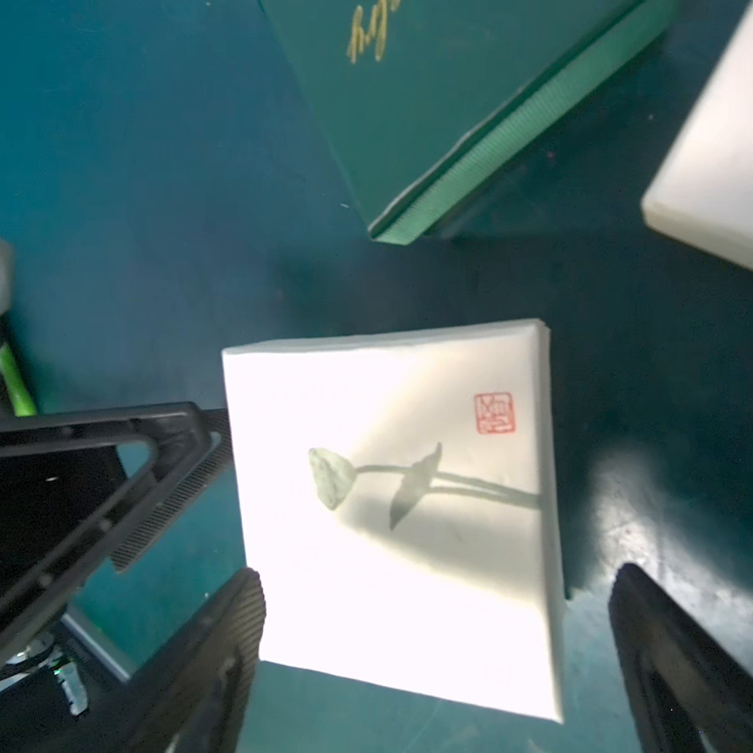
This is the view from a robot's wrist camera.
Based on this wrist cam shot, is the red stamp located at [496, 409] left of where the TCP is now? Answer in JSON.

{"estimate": false}

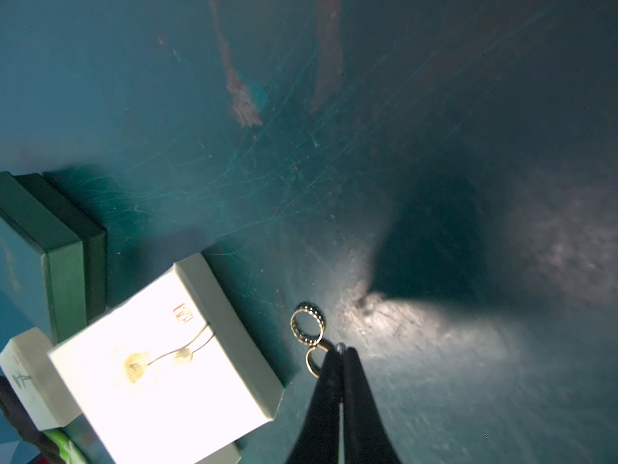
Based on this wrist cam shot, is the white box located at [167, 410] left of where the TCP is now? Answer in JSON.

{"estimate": true}

